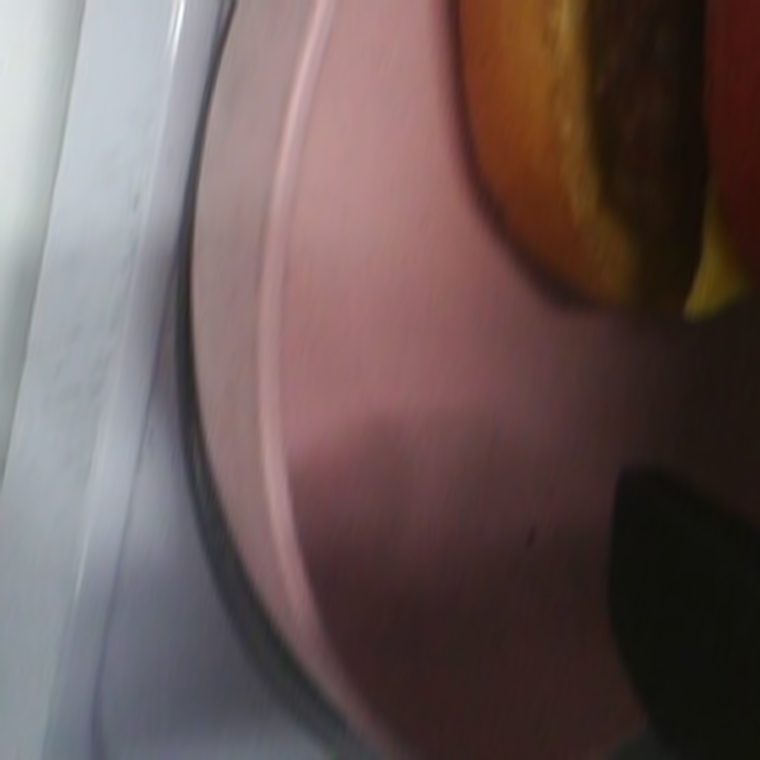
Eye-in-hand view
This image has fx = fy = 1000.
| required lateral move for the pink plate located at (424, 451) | right |
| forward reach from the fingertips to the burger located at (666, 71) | 0.045 m |
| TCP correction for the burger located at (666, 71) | right: 0.059 m, up: 0.050 m |
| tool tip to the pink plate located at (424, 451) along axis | 0.066 m |
